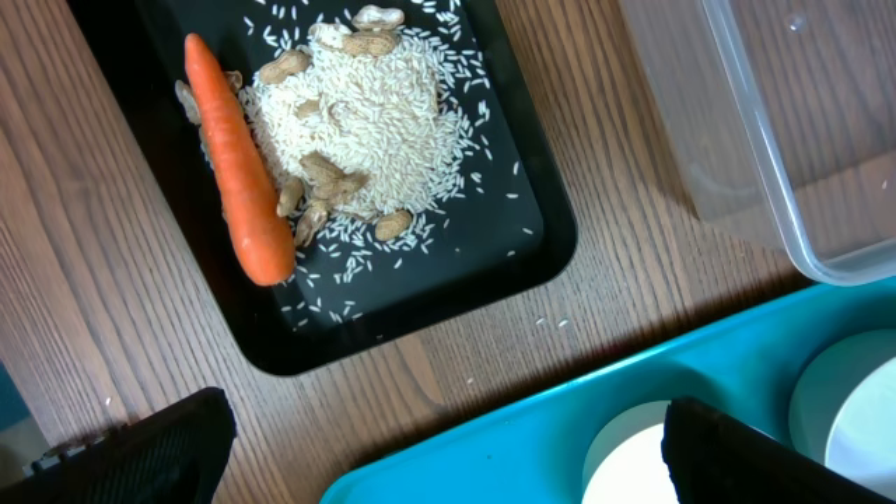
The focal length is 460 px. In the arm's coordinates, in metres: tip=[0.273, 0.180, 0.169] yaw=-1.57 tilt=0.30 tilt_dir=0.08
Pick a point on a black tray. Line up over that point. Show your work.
Black tray: at (455, 279)
Going straight down, the gripper lands at: (454, 266)
Offset right in the picture ≈ 0.001 m
Offset up in the picture ≈ -0.008 m
Picture right, in the arm's axes = (cos(yaw), sin(yaw)) = (cos(-1.57), sin(-1.57)) = (0.001, -1.000)
Picture up, in the arm's axes = (-sin(yaw), cos(yaw)) = (1.000, 0.001)
Move = offset right · picture right + offset up · picture up = 0.001 · (0.001, -1.000) + (-0.008) · (1.000, 0.001) = (-0.008, -0.001) m
Goal = tip + move = (0.273, 0.180) + (-0.008, -0.001) = (0.265, 0.179) m
Length of the move = √((-0.008)² + (-0.001)²) = 0.008 m
Lined up to begin with (within 0.02 m)? 0.008 < 0.02, so yes
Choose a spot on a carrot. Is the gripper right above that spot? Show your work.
Carrot: at (259, 230)
Going straight down, the gripper lands at: (454, 266)
Offset right in the picture ≈ -0.103 m
Offset up in the picture ≈ 0.023 m
Picture right, in the arm's axes = (cos(yaw), sin(yaw)) = (cos(-1.57), sin(-1.57)) = (0.001, -1.000)
Picture up, in the arm's axes = (-sin(yaw), cos(yaw)) = (1.000, 0.001)
Move = offset right · picture right + offset up · picture up = -0.103 · (0.001, -1.000) + 0.023 · (1.000, 0.001) = (0.023, 0.103) m
Goal = tip + move = (0.273, 0.180) + (0.023, 0.103) = (0.296, 0.283) m
Length of the move = √(0.023² + 0.103²) = 0.106 m
Lined up (within 0.02 m)? 0.106 ≥ 0.02, so no
